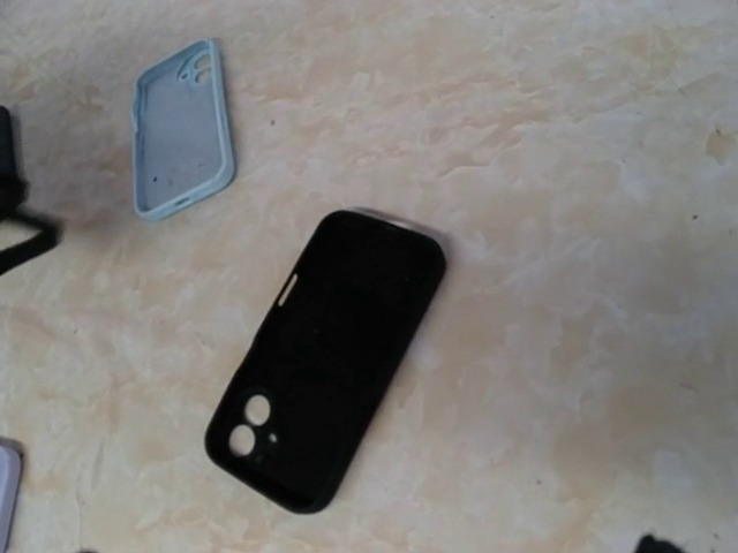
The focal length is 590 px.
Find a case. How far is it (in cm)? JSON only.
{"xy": [182, 149], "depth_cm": 39.9}
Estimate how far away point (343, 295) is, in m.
0.30
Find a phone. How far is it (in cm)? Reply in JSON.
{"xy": [293, 415], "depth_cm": 28.9}
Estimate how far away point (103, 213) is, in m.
0.41
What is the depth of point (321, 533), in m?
0.26
